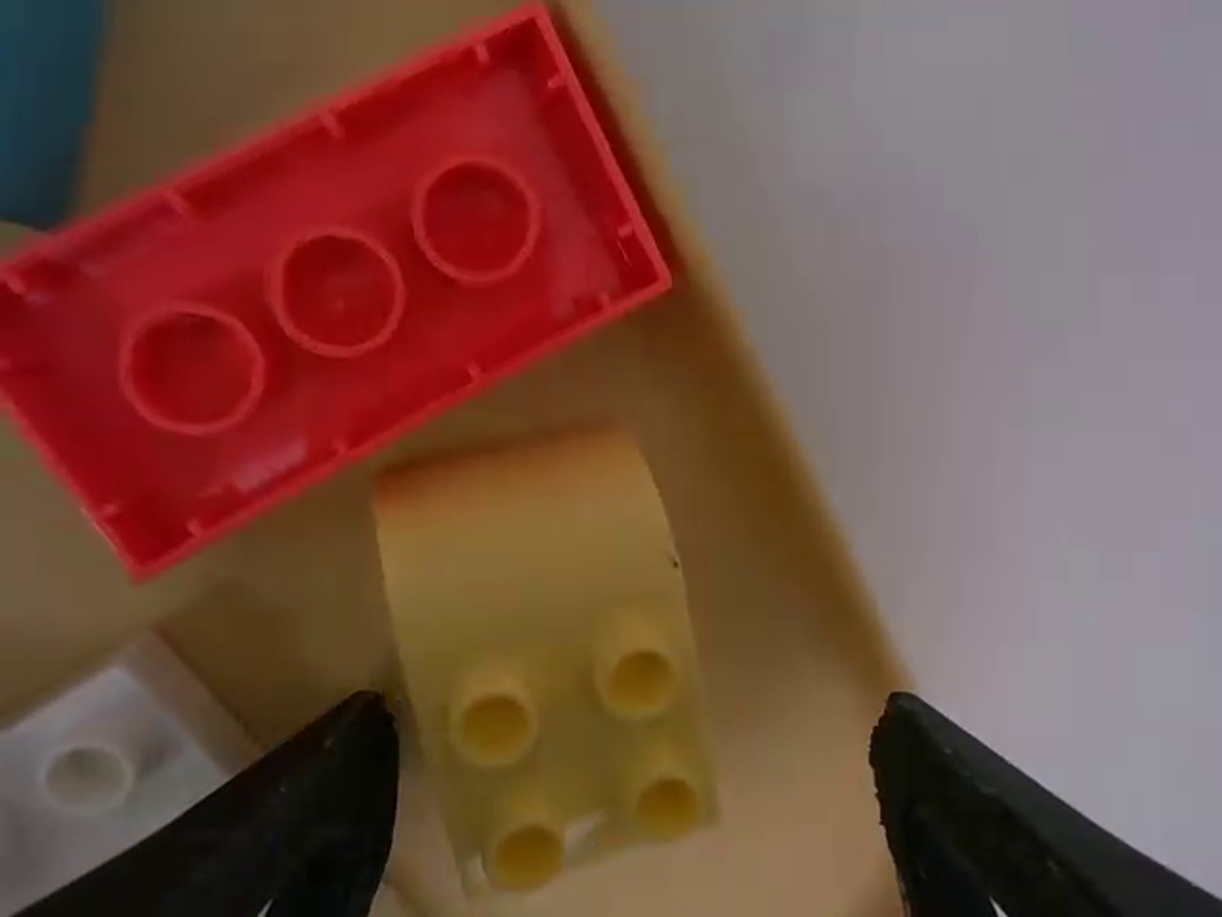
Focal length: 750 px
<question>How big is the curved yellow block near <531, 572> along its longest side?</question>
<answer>It measures roughly 4.9 centimetres.</answer>
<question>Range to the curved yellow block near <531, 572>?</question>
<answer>The depth is 8.2 centimetres.</answer>
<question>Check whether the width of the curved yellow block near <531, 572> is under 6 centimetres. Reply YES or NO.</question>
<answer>YES</answer>
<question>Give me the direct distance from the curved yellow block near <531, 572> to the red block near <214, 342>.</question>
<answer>Somewhere around 4.2 centimetres.</answer>
